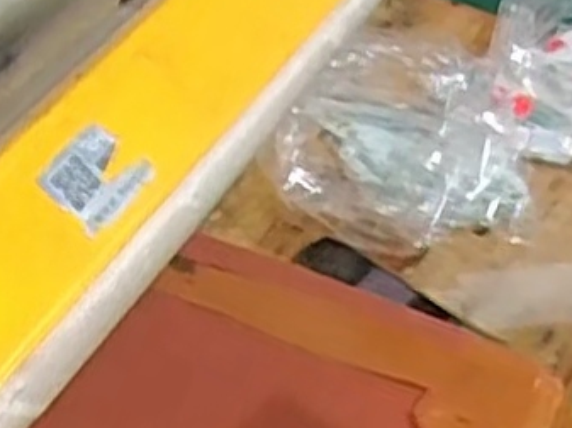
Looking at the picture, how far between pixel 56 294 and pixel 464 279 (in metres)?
0.54

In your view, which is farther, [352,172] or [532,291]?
[352,172]

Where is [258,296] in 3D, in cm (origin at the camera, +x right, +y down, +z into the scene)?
(-1.4, 4.2, 57.8)

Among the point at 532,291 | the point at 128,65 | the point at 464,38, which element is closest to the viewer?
the point at 128,65

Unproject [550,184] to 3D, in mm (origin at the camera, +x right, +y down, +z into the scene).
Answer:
(197, -22, 811)

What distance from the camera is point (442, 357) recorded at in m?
0.54

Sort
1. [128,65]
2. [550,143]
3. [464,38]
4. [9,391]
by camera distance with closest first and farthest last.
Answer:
[9,391]
[128,65]
[550,143]
[464,38]

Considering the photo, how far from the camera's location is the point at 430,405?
1.710 ft

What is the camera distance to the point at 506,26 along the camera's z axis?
0.83 metres

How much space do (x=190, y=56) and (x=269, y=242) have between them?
0.53 meters

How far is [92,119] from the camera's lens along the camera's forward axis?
26.0cm

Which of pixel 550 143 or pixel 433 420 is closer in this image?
pixel 433 420

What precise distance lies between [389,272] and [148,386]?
0.25m

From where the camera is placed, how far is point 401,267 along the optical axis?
2.476 feet

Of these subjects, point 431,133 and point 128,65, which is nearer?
point 128,65

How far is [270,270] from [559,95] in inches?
13.74

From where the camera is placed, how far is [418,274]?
751mm

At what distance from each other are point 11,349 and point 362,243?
53.5 cm

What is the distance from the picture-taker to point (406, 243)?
2.460 feet

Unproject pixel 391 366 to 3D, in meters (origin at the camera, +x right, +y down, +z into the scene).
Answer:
(0.051, 0.074, 0.540)

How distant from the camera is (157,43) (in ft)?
0.91

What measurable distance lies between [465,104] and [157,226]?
1.937 ft

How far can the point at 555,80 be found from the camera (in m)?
0.86
